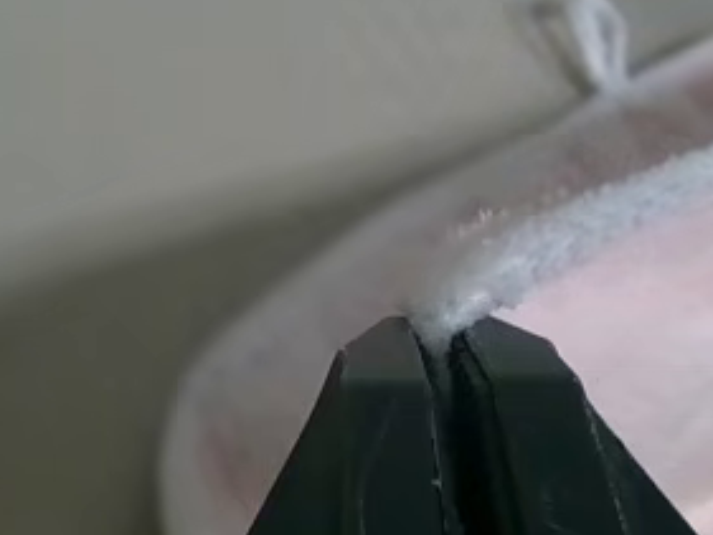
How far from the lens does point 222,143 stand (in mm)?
217

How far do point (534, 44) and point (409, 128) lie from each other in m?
0.076

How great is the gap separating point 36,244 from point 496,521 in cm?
13.1

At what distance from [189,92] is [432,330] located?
5.65 inches

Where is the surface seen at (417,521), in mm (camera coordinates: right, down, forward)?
(4, 17, 66)

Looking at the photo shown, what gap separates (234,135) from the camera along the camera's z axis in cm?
22.0

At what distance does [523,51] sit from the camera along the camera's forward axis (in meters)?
0.302

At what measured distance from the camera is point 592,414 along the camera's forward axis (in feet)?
0.248

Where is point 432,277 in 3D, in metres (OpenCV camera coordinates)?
(0.007, 0.001, 0.099)

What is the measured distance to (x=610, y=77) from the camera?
12.31 inches

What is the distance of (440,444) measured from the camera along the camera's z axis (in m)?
0.074

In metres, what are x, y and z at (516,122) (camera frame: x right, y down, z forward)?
(0.044, -0.040, 0.277)

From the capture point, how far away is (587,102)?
0.983 ft

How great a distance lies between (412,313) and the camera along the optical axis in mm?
95

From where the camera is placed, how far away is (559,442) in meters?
0.072

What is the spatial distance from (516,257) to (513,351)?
0.067ft
